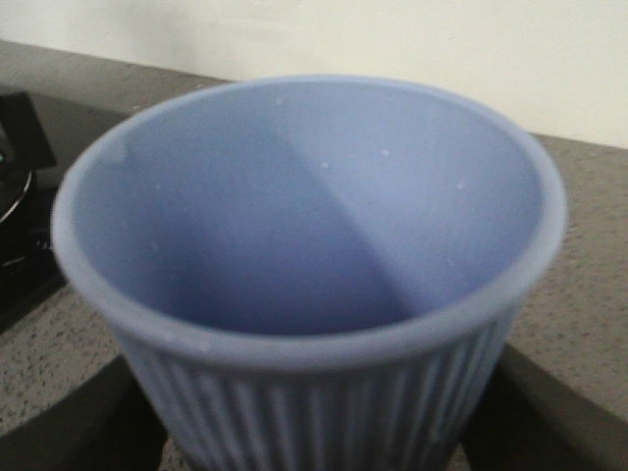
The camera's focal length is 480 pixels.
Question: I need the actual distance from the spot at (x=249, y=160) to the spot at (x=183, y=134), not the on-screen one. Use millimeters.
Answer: 17 millimeters

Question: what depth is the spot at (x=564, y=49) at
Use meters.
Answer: 0.305 meters

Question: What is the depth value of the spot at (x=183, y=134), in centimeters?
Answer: 10.5 centimeters

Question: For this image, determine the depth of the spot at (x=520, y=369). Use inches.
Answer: 3.5 inches

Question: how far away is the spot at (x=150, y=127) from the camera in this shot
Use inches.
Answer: 3.9 inches

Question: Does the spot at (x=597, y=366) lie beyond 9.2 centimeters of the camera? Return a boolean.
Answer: true

